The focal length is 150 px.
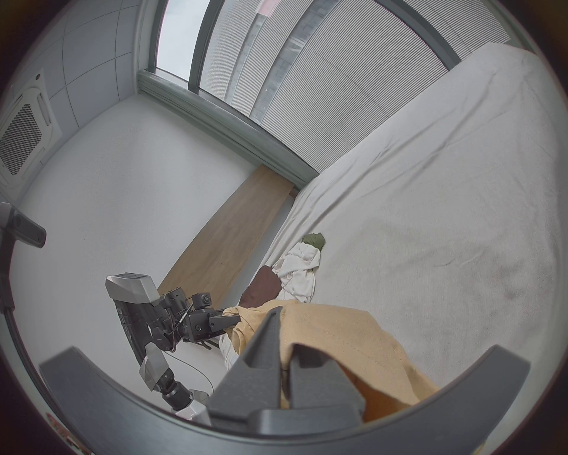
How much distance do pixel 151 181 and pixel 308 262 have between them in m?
1.326

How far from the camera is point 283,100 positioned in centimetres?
101.3

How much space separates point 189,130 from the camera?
4.150ft

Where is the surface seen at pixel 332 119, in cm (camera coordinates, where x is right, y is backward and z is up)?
(36.6, -98.2, 81.7)

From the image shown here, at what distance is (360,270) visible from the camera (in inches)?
12.89

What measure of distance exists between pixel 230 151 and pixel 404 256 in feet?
5.393

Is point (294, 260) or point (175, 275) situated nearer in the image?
point (294, 260)

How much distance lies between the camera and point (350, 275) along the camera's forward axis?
1.139 feet

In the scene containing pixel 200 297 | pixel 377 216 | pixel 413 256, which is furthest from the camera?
pixel 377 216

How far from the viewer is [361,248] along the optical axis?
0.366 m

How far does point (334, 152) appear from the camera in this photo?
1168mm

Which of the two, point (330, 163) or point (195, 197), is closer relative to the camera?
point (195, 197)

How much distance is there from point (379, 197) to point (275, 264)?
1.650 ft

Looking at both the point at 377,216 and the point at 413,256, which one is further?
the point at 377,216

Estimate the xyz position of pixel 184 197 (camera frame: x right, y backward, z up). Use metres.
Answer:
(-0.779, -1.063, 0.240)

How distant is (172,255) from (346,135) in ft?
5.017

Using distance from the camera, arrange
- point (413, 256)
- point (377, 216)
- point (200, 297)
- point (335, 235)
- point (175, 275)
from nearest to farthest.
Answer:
point (413, 256), point (200, 297), point (377, 216), point (335, 235), point (175, 275)

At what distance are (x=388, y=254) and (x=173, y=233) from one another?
1.196 meters

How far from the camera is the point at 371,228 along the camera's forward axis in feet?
1.223

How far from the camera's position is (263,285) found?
2.043 feet

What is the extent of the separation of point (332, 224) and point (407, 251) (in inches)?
13.00

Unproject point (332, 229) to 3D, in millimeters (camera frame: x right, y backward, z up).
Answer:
(179, -549, -4)

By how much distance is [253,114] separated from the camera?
1.214 metres
